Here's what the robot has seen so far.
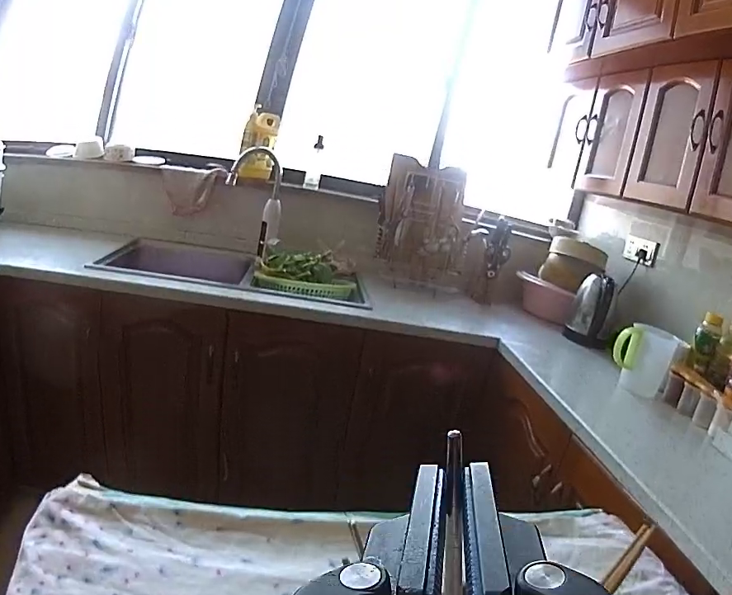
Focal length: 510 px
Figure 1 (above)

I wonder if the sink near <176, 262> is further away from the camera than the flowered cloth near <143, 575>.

Yes

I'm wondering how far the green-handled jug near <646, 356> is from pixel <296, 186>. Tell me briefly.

Around 122 cm, point to point.

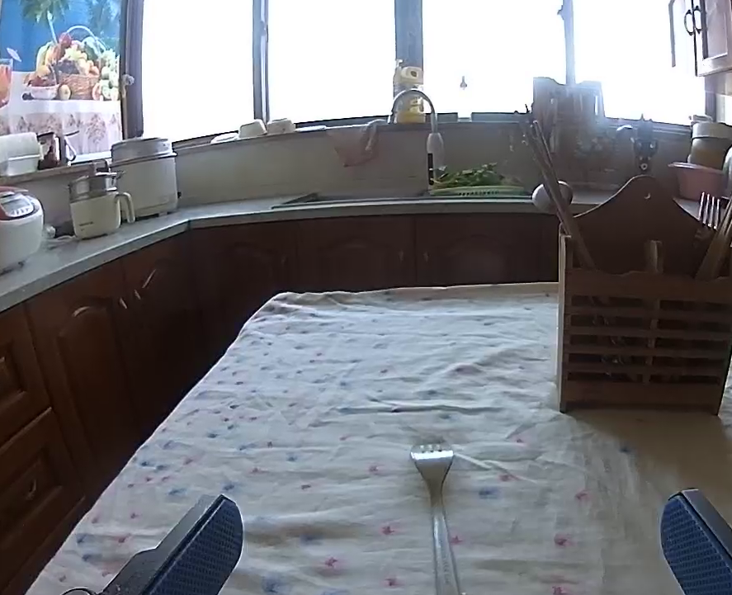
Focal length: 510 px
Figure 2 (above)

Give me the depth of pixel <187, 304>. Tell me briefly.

Close to 154 cm.

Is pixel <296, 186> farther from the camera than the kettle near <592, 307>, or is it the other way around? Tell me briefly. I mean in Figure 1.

Probably pixel <296, 186>.

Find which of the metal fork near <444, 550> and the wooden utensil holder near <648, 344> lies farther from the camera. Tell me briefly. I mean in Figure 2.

The wooden utensil holder, by depth.

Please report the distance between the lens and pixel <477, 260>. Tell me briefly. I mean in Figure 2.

About 140 cm.

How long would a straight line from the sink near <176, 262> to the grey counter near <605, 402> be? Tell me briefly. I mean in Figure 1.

Estimated: 132 cm.

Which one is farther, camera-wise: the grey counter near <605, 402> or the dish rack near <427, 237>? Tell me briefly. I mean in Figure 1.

I think the dish rack.

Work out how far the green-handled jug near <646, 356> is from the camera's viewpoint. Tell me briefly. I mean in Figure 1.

That's 107 cm.

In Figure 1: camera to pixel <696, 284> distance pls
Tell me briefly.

It's 128 cm away.

